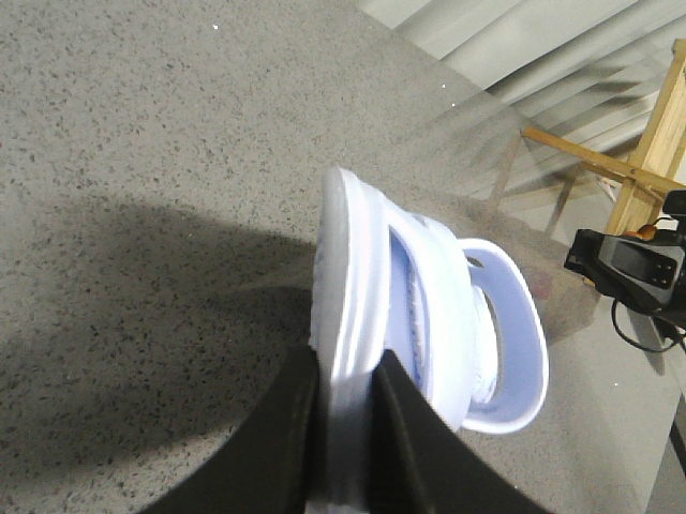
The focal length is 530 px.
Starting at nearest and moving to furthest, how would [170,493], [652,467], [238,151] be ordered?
[170,493]
[238,151]
[652,467]

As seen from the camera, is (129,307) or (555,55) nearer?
(129,307)

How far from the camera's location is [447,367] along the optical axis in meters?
0.161

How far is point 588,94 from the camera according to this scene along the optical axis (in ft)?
3.365

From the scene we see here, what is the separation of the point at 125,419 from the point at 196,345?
4.6 centimetres

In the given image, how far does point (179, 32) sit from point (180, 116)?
0.200 ft

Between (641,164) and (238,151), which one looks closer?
(238,151)

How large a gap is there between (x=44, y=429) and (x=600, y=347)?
0.818 metres

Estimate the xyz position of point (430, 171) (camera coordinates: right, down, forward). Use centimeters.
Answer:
(9.0, -6.7, 55.0)

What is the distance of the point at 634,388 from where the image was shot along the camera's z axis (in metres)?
0.892

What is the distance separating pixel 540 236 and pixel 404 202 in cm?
40.2

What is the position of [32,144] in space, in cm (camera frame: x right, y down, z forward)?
(-12.8, -3.8, 22.0)

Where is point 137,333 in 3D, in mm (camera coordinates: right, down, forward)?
(-87, 41, 225)

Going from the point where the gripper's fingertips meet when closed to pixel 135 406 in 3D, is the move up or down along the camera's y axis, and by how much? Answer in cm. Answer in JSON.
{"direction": "down", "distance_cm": 3.5}

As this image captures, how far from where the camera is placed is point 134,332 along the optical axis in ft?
0.733

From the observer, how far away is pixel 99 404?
20.2 centimetres

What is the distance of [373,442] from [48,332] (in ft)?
0.501

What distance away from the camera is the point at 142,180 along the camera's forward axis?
25.6 cm

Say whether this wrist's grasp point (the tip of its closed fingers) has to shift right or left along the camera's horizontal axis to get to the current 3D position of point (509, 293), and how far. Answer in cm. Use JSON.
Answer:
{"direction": "right", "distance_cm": 8.0}

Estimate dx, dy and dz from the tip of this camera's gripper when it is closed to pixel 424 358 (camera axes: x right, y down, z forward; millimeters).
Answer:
(25, 4, 43)

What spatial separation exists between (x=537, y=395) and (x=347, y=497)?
0.521 feet

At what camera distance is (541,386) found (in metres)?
0.236

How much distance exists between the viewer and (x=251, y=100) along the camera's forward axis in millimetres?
350

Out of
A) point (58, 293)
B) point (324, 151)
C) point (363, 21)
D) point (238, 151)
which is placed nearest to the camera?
point (58, 293)

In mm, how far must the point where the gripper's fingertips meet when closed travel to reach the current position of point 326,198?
52

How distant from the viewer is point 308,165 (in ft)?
1.227

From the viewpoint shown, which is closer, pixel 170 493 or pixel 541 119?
pixel 170 493
